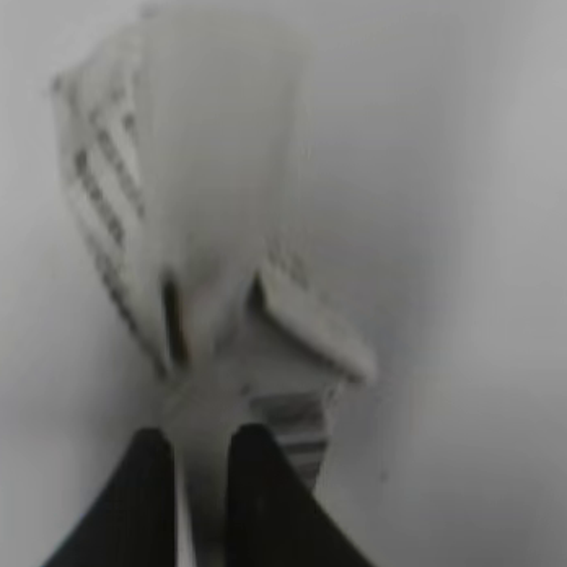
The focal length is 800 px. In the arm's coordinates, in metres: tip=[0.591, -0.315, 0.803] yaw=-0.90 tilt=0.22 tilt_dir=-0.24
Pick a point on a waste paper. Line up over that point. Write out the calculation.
Waste paper: pixel (193, 210)
Spot straight below the gripper: (195, 468)
Offset right in the picture: about -0.001 m
Offset up in the picture: about 0.042 m
Picture right, in the arm's axes = (cos(yaw), sin(yaw)) = (cos(-0.90), sin(-0.90)) = (0.622, -0.783)
Picture up, in the arm's axes = (-sin(yaw), cos(yaw)) = (0.783, 0.622)
Move = offset right * picture right + offset up * picture up = -0.001 * (0.622, -0.783) + 0.042 * (0.783, 0.622) = (0.032, 0.027) m
New position = tip + move = (0.591, -0.315) + (0.032, 0.027) = (0.623, -0.288) m
Distance to move = sqrt(0.032^2 + 0.027^2) = 0.042 m
Lined up to begin with (within 0.02 m)? 0.042 >= 0.02, so no
